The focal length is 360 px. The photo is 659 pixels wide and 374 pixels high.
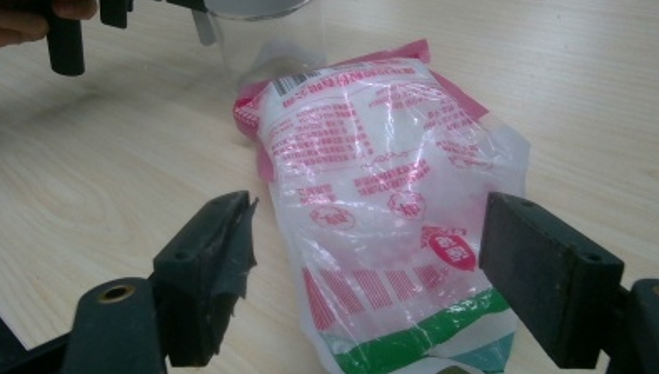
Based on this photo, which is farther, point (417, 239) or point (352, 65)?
point (352, 65)

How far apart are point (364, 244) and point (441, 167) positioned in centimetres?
5.6

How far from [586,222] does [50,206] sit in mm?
318

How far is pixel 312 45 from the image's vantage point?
27.9 centimetres

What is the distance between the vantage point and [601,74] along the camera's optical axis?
0.275 meters

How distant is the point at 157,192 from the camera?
0.232m

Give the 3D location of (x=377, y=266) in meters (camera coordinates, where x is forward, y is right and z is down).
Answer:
(0.143, 0.019, 0.031)

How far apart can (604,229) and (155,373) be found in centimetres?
21.2

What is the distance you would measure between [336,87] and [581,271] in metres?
0.165

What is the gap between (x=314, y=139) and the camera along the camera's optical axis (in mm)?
189

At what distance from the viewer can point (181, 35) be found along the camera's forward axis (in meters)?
0.404

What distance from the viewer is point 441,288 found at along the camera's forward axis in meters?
0.138

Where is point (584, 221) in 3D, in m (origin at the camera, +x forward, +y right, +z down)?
(0.188, 0.134, 0.018)

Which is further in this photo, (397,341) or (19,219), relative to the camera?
(19,219)

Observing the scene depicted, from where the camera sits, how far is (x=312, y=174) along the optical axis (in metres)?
0.178

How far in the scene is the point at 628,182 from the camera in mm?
201

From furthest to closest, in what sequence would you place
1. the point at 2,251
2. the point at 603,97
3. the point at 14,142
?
1. the point at 14,142
2. the point at 603,97
3. the point at 2,251

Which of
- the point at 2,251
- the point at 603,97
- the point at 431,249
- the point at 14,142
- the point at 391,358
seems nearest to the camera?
the point at 391,358

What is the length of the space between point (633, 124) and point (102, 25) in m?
0.548

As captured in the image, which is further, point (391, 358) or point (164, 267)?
point (391, 358)

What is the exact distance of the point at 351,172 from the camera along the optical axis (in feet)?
0.595

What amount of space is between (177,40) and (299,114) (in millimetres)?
273

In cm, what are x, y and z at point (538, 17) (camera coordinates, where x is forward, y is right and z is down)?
(35.1, 20.4, -16.6)
